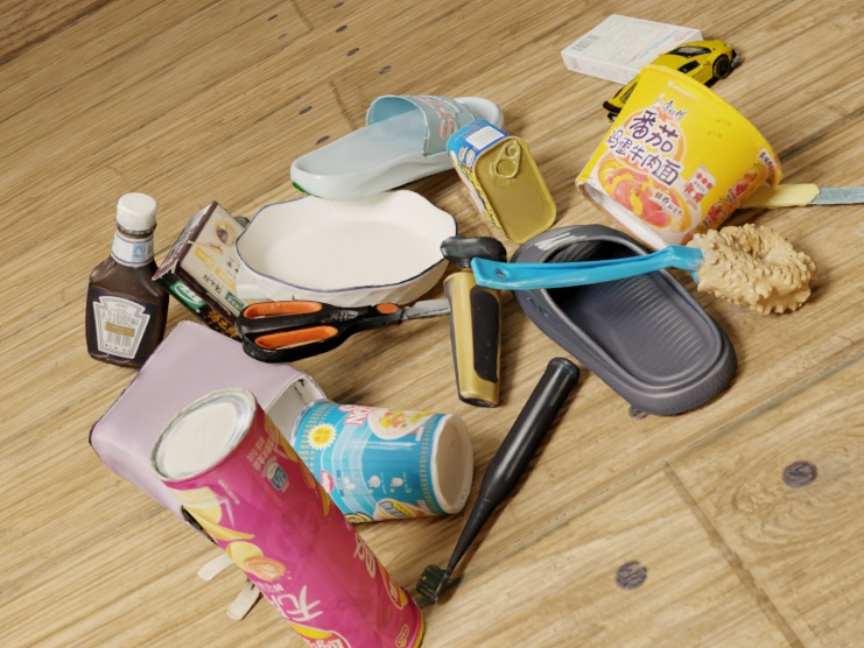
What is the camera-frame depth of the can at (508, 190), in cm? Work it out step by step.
Edges: (471, 122), (535, 236)
True size across the line of sight ~ 12.3 cm
Apparent size = sqrt((535 - 471)**2 + (236 - 122)**2) = 131 px
Focal length ~ 1070 px
Depth = focal length * true size / apparent size = 1070 * 12.3 / 131 = 100.5 cm
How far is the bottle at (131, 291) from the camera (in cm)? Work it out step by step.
Edges: (141, 193), (118, 365)
True size across the line of sight ~ 17.4 cm
Apparent size = sqrt((141 - 118)**2 + (365 - 193)**2) = 174 px
Depth = focal length * true size / apparent size = 1070 * 17.4 / 174 = 107.0 cm
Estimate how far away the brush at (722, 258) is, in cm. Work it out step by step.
Edges: (471, 260), (810, 288)
True size across the line of sight ~ 24.2 cm
Apparent size = sqrt((810 - 471)**2 + (288 - 260)**2) = 340 px
Depth = focal length * true size / apparent size = 1070 * 24.2 / 340 = 76.2 cm
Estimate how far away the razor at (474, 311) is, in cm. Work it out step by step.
Edges: (475, 237), (475, 406)
True size across the line of sight ~ 13.8 cm
Apparent size = 406 - 237 = 169 px
Depth = focal length * true size / apparent size = 1070 * 13.8 / 169 = 87.4 cm
